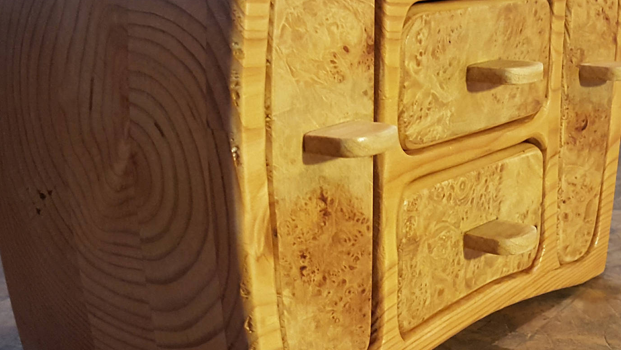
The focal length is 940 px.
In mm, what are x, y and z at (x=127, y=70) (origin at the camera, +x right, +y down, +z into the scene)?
(-92, -53, 483)

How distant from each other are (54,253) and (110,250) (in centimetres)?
5

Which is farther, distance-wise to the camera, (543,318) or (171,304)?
(543,318)

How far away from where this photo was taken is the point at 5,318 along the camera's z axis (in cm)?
68

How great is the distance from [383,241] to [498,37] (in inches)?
6.4

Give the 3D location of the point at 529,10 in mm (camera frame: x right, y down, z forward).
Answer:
(151, -113, 635)

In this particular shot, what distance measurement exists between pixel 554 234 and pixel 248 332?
32 cm

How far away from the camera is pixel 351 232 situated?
532mm

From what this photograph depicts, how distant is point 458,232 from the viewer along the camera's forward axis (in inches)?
24.4

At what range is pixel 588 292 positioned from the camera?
715 mm

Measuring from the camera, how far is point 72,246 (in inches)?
21.6

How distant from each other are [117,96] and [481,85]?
0.24 m

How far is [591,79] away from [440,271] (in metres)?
0.20

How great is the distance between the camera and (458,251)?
0.62 metres

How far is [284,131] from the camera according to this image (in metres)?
0.47

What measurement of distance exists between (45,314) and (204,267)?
149mm

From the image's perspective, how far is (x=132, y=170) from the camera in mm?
497

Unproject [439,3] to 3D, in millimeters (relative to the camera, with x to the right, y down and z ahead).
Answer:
(79, -104, 564)

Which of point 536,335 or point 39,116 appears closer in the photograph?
point 39,116

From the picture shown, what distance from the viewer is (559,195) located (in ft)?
2.34
